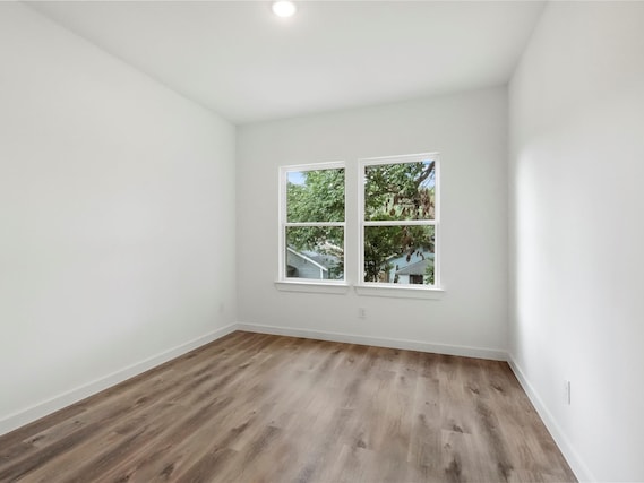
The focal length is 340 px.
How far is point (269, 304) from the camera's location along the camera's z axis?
170 inches

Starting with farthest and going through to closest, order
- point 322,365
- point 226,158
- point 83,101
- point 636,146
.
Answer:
point 226,158 → point 322,365 → point 83,101 → point 636,146

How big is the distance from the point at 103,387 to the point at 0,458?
85cm

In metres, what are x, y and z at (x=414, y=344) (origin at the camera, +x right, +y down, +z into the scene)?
(0.99, 1.11, 3.71)

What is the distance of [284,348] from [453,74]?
3190mm

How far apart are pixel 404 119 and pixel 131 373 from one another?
366 centimetres

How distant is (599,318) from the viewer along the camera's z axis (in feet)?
5.15

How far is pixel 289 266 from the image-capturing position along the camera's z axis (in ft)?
14.4

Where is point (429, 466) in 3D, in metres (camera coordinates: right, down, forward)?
(0.56, 1.19, 1.82)

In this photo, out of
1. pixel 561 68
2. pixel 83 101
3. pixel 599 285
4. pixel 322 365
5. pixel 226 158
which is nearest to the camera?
pixel 599 285

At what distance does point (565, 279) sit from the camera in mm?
1958

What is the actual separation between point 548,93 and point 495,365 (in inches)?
94.0

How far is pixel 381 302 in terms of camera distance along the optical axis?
385 centimetres

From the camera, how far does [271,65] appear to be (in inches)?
114

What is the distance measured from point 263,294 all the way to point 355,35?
303cm

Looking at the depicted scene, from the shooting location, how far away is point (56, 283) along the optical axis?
2297mm

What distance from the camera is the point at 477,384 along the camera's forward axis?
9.45ft

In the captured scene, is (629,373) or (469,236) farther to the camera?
(469,236)

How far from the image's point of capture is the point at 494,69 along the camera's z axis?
3090mm

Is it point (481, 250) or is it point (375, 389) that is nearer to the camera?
point (375, 389)

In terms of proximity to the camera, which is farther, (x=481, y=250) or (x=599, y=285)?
(x=481, y=250)

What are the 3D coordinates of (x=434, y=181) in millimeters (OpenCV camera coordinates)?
(1210, -653, 3755)

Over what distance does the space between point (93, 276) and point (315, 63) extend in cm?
249
